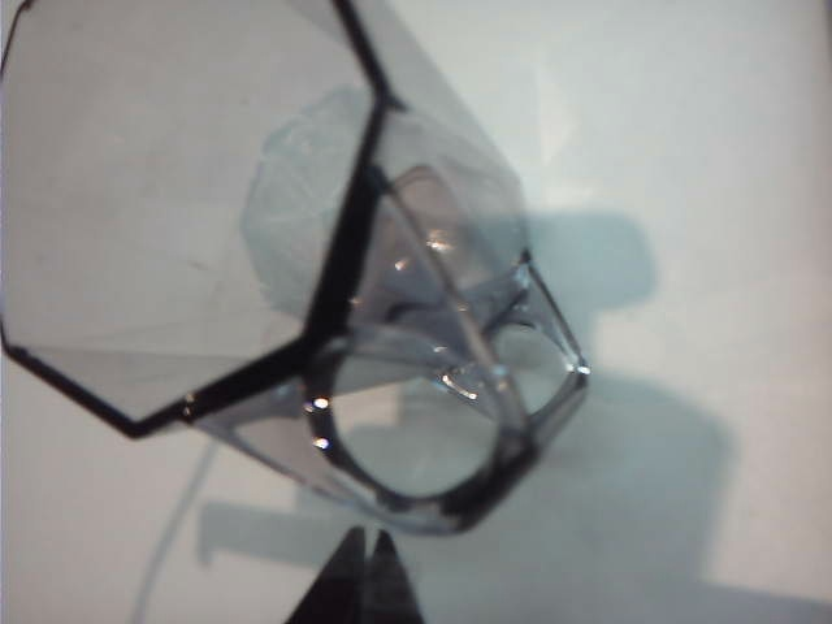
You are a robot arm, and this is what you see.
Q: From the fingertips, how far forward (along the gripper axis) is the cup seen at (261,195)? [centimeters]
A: About 14.1 cm
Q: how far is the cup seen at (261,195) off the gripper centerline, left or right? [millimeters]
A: Left: 51 mm
